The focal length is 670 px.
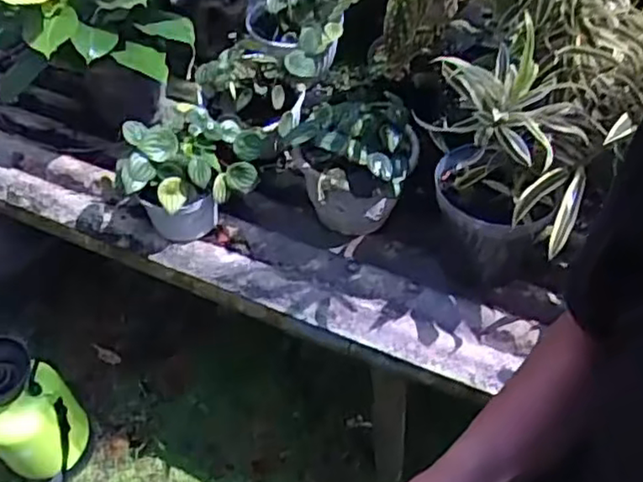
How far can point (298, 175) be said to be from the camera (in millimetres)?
1208

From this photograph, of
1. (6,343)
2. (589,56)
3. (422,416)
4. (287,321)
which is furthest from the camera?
(422,416)

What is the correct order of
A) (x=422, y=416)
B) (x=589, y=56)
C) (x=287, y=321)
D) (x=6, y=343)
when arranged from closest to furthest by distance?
(x=589, y=56) → (x=287, y=321) → (x=6, y=343) → (x=422, y=416)

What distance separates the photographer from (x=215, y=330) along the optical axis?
1.644 metres

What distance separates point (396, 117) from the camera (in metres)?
1.004

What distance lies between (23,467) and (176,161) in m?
0.749

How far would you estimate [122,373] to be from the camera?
1.577 meters

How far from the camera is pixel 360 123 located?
97.7 cm

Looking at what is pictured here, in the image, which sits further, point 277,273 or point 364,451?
point 364,451

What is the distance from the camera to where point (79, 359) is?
1.566 m

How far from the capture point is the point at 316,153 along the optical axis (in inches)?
39.31

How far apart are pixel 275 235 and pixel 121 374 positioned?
0.682 m

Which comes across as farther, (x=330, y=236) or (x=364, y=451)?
(x=364, y=451)

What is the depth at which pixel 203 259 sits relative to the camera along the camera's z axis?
3.630ft

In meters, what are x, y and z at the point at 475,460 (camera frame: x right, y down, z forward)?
(0.093, 0.133, 0.407)

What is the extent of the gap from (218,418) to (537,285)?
2.638ft

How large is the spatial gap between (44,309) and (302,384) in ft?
2.048

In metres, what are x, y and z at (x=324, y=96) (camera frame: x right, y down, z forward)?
(0.005, -0.284, 1.313)

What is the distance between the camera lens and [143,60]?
1.109 metres

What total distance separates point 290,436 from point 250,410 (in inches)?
4.33

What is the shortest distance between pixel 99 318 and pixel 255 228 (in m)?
0.662

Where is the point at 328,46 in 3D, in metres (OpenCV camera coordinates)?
(0.012, -0.352, 1.211)

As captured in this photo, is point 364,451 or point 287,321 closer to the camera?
point 287,321
